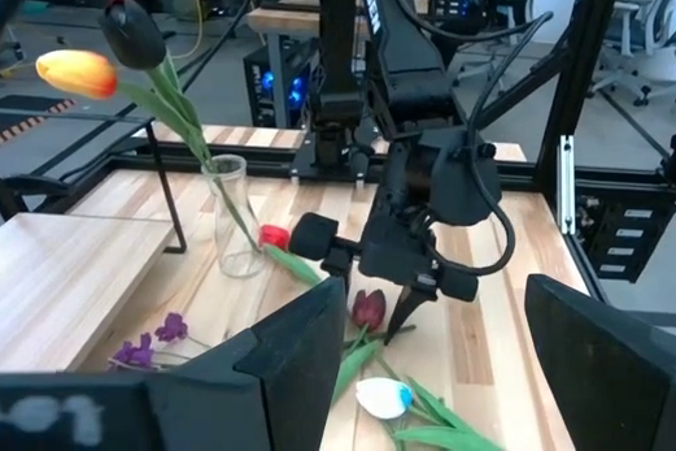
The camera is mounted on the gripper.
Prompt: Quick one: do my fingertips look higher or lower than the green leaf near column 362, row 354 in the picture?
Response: higher

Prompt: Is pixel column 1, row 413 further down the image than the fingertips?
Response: yes

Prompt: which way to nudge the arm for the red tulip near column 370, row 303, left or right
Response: left

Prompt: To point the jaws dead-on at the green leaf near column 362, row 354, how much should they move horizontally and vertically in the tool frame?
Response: 4.9 cm left / 21.1 cm down

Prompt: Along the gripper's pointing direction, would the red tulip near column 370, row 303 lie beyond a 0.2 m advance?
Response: yes

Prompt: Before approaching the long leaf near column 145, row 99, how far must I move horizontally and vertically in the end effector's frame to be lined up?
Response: 21.8 cm left / 3.3 cm up

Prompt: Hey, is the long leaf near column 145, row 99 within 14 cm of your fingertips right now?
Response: no

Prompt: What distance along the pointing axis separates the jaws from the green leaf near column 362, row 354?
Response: 25.0 cm

